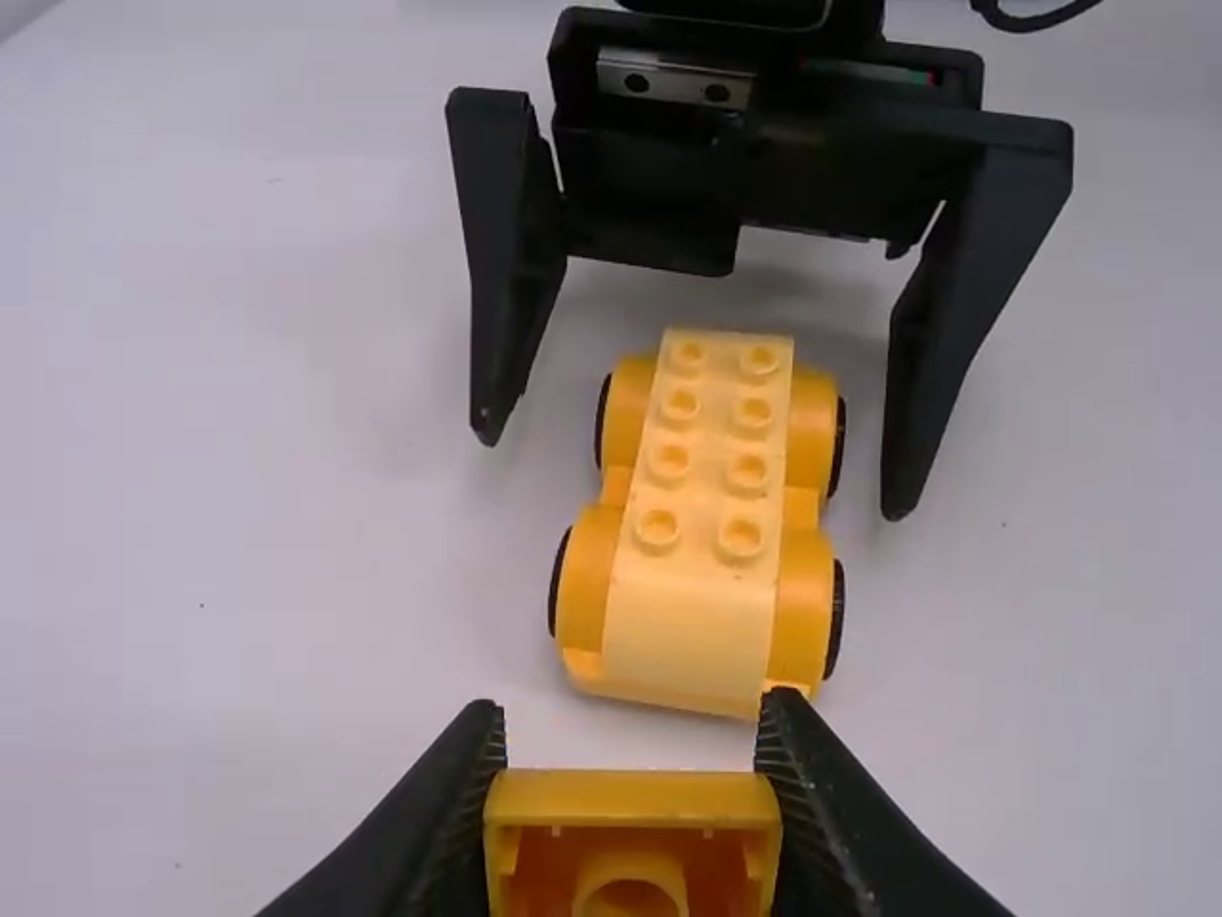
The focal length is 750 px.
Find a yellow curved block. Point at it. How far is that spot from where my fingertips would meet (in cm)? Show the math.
Where the fingertips would meet: pixel (631, 736), depth ~ 9.5 cm
Yellow curved block: pixel (697, 574), depth ~ 14.3 cm
Forward = object depth - fingertip depth = 14.3 - 9.5 = 4.8 cm
Right of the fingertips ~ 1.3 cm
Down from the fingertips ~ -1.4 cm
Distance = sqrt(forward**2 + right**2 + down**2) = sqrt(4.8**2 + 1.3**2 + (-1.4)**2) = 5.2 cm
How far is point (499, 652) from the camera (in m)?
0.177
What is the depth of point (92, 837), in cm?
15.6
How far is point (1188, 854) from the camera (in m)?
0.146
